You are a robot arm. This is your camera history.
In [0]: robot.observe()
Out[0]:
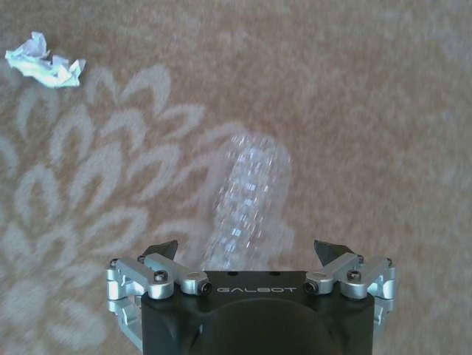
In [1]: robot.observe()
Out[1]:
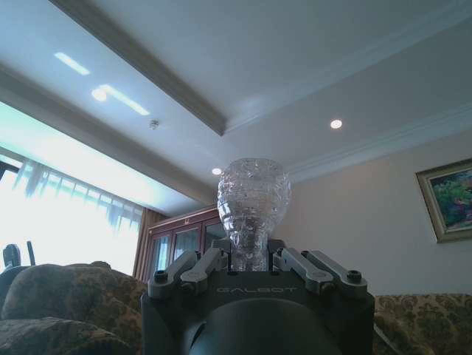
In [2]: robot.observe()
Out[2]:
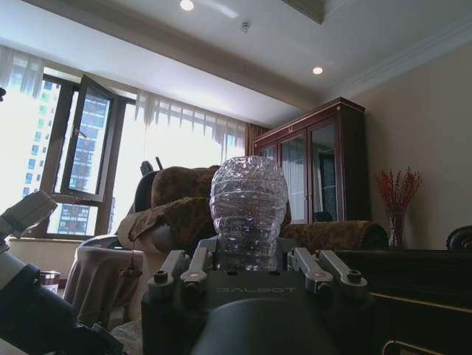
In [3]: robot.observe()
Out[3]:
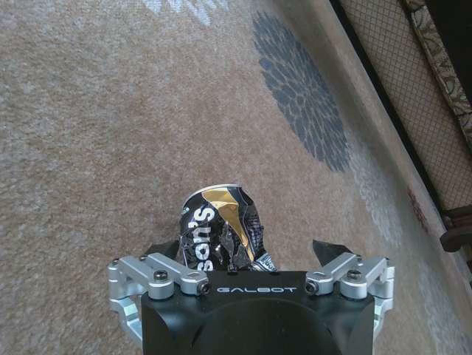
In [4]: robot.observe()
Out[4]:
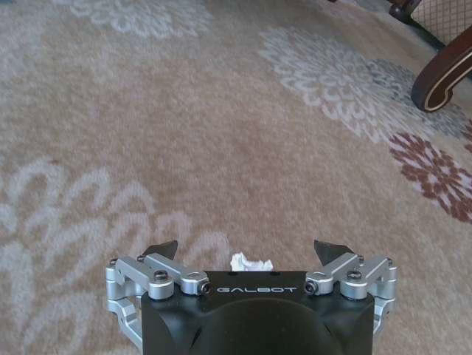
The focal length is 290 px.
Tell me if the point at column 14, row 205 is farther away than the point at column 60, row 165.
No.
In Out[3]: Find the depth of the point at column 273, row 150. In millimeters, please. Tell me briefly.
Roughly 410mm.
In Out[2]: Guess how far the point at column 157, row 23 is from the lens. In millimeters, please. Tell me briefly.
Estimated at 2704mm.
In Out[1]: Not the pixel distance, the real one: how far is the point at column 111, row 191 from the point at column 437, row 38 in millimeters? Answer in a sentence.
I get 3687mm.
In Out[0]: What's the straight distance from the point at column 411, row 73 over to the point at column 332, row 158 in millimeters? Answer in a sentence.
That's roughly 140mm.
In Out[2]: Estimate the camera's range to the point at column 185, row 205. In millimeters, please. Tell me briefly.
About 981mm.
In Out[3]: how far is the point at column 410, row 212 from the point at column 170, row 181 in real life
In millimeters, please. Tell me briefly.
Around 1038mm.
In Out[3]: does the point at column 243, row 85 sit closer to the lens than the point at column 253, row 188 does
No.
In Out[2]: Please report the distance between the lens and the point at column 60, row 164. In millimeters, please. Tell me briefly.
Approximately 3166mm.
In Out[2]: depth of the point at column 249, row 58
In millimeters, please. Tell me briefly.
3170mm.
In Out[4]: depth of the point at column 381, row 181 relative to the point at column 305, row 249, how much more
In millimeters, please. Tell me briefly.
Approximately 140mm.
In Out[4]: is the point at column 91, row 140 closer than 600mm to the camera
Yes.
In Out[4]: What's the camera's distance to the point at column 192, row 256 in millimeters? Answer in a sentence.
Its depth is about 274mm.
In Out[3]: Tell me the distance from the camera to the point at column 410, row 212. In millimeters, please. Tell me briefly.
About 1017mm.
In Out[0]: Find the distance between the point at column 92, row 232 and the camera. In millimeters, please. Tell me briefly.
Roughly 237mm.
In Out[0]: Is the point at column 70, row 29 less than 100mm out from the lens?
No.
